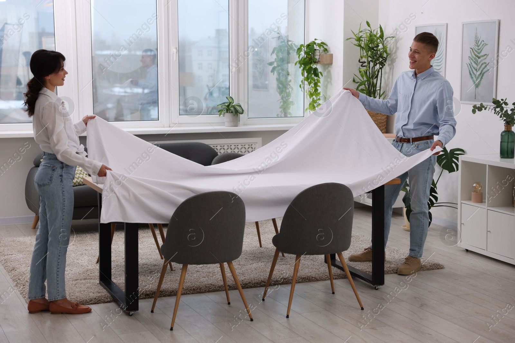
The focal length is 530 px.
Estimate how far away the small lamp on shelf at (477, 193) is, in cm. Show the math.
Endpoints: (477, 181), (477, 202)
Real size ≈ 17.2 cm
Apparent size = 202 - 181 = 21 px
Depth = focal length × real size / apparent size = 530 × 17.2 / 21 = 434.1 cm
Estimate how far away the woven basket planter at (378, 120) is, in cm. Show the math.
Endpoints: (367, 110), (384, 133)
Real size ≈ 31.5 cm
Apparent size = √((384 - 367)² + (133 - 110)²) = 29 px
Depth = focal length × real size / apparent size = 530 × 31.5 / 29 = 575.7 cm
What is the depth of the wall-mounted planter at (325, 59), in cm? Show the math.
Endpoints: (316, 62), (333, 62)
Real size ≈ 18.8 cm
Apparent size = 333 - 316 = 17 px
Depth = focal length × real size / apparent size = 530 × 18.8 / 17 = 586.1 cm
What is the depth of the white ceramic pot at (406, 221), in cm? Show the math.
Endpoints: (405, 207), (406, 230)
Real size ≈ 23.0 cm
Apparent size = √((406 - 405)² + (230 - 207)²) = 23 px
Depth = focal length × real size / apparent size = 530 × 23.0 / 23 = 530.0 cm
